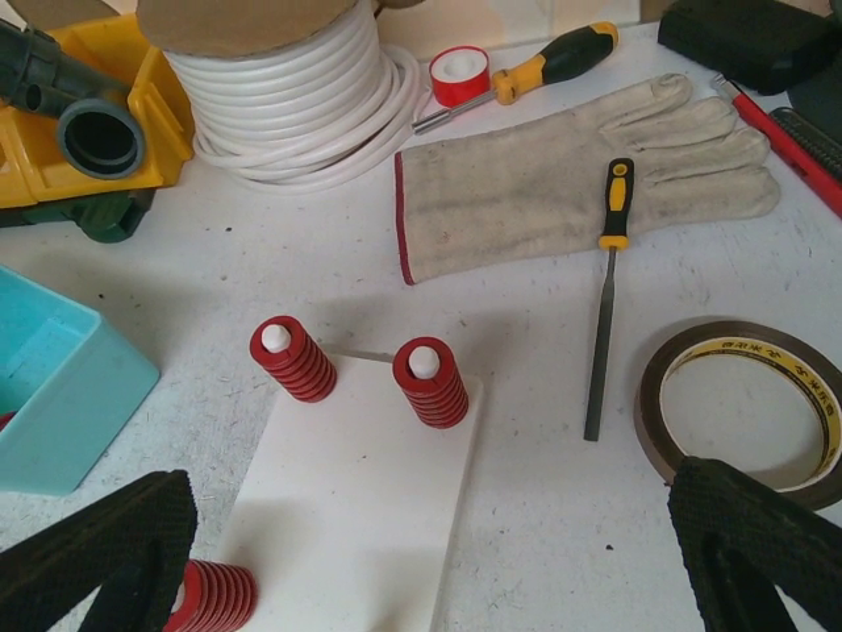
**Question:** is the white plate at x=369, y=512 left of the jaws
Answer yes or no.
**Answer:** yes

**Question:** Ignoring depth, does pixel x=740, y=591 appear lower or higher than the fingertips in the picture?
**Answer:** Pixel x=740, y=591 is lower in the picture.

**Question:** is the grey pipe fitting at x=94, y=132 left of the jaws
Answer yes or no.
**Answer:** yes

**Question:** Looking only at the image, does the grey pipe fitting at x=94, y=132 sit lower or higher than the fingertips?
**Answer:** The grey pipe fitting at x=94, y=132 is higher in the image.

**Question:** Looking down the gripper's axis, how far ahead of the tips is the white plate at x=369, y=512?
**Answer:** 12 cm in the pointing direction.

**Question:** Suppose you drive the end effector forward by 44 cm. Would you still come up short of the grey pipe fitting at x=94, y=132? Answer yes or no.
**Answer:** no

